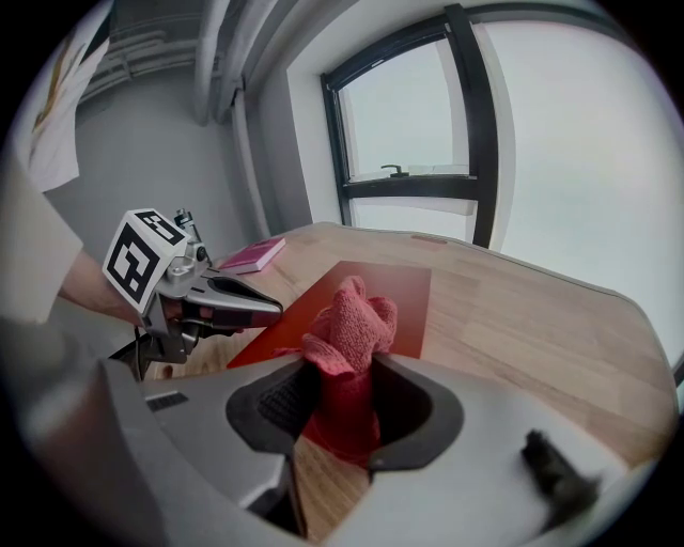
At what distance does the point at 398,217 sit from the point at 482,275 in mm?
761

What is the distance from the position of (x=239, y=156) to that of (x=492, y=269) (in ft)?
6.005

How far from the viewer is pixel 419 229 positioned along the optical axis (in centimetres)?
86.3

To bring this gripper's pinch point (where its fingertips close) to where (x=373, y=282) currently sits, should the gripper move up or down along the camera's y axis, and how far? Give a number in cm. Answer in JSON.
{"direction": "up", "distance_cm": 4.1}

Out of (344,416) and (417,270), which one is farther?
(417,270)

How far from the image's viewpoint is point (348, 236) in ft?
1.942

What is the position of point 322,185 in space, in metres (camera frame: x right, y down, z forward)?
(-0.161, -0.600, 1.015)

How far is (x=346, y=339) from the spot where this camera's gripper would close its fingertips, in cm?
3.0

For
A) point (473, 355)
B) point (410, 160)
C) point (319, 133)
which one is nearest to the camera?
point (473, 355)

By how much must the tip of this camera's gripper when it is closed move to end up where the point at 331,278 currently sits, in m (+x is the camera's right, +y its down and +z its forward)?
(-0.013, -0.046, 0.124)

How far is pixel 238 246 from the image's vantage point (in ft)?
5.449

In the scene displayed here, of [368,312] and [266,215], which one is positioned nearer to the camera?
[368,312]

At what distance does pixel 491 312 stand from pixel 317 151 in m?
1.201

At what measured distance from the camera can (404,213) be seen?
893 mm

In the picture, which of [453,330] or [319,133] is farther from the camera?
[319,133]

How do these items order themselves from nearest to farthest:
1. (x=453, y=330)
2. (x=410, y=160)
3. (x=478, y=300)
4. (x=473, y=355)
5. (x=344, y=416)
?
(x=344, y=416) < (x=473, y=355) < (x=453, y=330) < (x=478, y=300) < (x=410, y=160)

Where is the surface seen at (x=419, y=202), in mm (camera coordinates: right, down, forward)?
(397, -383, 787)

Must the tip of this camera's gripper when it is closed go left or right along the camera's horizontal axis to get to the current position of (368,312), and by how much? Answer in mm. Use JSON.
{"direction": "right", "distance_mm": 20}

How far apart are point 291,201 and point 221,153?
3.613 feet

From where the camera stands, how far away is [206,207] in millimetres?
1318

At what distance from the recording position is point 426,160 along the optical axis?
0.677 m

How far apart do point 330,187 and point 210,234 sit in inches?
56.30

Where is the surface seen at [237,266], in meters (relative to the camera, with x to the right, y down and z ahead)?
(-0.317, -0.020, 0.422)

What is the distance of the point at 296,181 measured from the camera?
1.007m

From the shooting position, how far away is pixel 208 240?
1438 mm

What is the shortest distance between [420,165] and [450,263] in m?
0.692

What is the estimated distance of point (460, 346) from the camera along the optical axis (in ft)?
0.508
